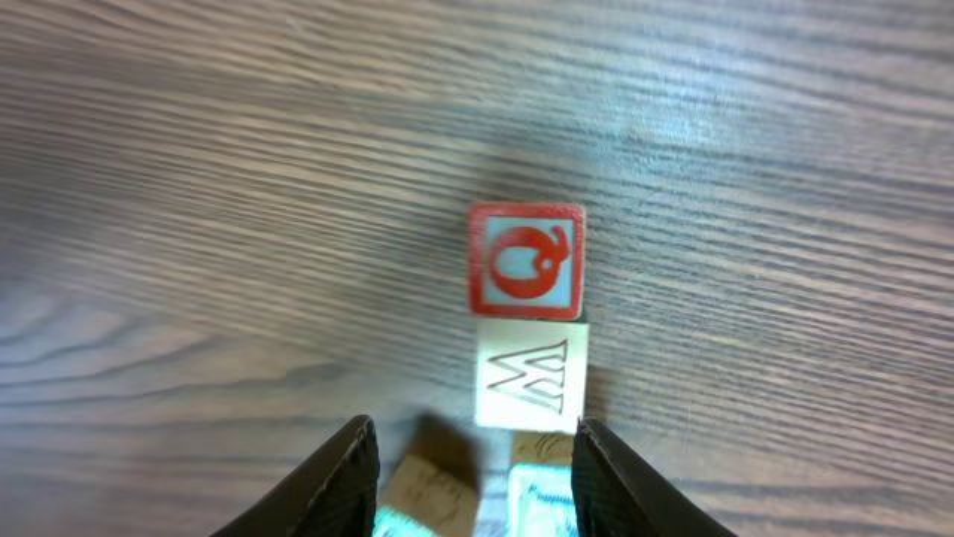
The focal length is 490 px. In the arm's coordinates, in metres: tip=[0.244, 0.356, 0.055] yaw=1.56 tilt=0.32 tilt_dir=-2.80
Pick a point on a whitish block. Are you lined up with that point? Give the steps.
Whitish block: pixel (531, 351)
Going straight down, the gripper lands at: (487, 378)
Offset right in the picture ≈ 0.012 m
Offset up in the picture ≈ 0.008 m
Picture right, in the arm's axes = (cos(yaw), sin(yaw)) = (cos(1.56), sin(1.56)) = (0.011, 1.000)
Picture up, in the arm's axes = (-sin(yaw), cos(yaw)) = (-1.000, 0.011)
Move = offset right * picture right + offset up * picture up = 0.012 * (0.011, 1.000) + 0.008 * (-1.000, 0.011) = (-0.008, 0.012) m
Target = tip + move = (0.244, 0.356) + (-0.008, 0.012) = (0.236, 0.368) m
Length of the move = sqrt((-0.008)^2 + 0.012^2) = 0.014 m
Lined up (within 0.02 m)? 0.014 < 0.02, so yes
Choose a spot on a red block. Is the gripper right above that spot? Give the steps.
Red block: pixel (525, 245)
Going straight down, the gripper lands at: (487, 378)
Offset right in the picture ≈ 0.010 m
Offset up in the picture ≈ 0.036 m
Picture right, in the arm's axes = (cos(yaw), sin(yaw)) = (cos(1.56), sin(1.56)) = (0.011, 1.000)
Picture up, in the arm's axes = (-sin(yaw), cos(yaw)) = (-1.000, 0.011)
Move = offset right * picture right + offset up * picture up = 0.010 * (0.011, 1.000) + 0.036 * (-1.000, 0.011) = (-0.036, 0.010) m
Target = tip + move = (0.244, 0.356) + (-0.036, 0.010) = (0.208, 0.366) m
Length of the move = sqrt((-0.036)^2 + 0.010^2) = 0.037 m
Lined up (within 0.02 m)? 0.037 >= 0.02, so no
